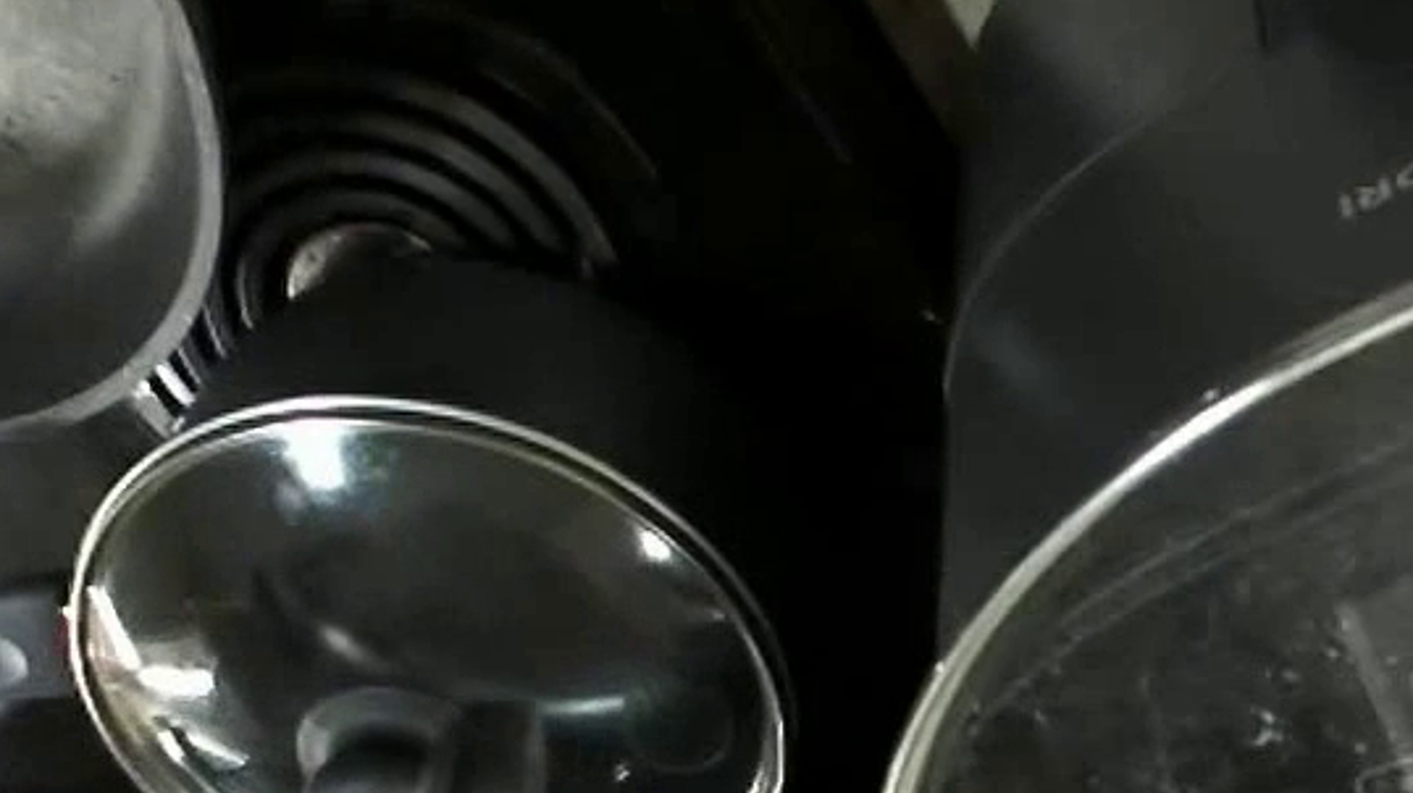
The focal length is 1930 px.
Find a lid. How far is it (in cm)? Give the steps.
Position in the image: (371, 563)
Endpoints: (79, 586), (783, 738)
Span in the image = √((783 − 79)² + (738 − 586)²) = 720 px
True span ≈ 18.0 cm
Depth = focal length × true span / span in the image = 1930 × 18.0 / 720 = 48.2 cm
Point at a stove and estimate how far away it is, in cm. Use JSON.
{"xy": [558, 72], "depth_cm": 48.1}
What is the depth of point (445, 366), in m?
0.450
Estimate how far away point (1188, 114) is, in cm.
34.5
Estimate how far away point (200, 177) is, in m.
0.442
